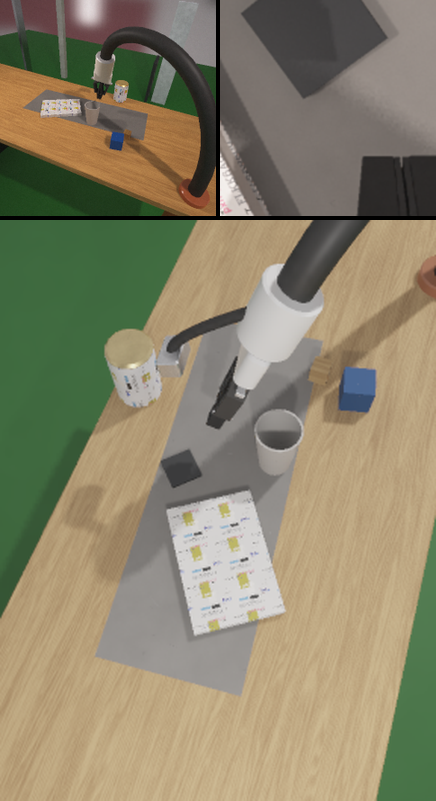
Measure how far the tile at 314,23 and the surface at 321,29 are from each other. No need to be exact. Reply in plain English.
Taking depth into account, the tile at 314,23 and the surface at 321,29 are 5 mm apart.
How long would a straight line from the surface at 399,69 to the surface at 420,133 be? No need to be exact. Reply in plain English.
Measured in 3D, the distance from the surface at 399,69 to the surface at 420,133 is 33 mm.
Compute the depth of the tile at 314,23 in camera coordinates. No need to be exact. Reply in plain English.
The camera sees the tile at 314,23 at a depth of 192 mm.
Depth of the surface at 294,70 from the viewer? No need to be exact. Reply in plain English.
The camera sees the surface at 294,70 at a depth of 199 mm.
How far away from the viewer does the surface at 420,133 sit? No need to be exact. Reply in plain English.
The surface at 420,133 is at a depth of 196 mm.
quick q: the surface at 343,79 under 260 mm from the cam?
yes
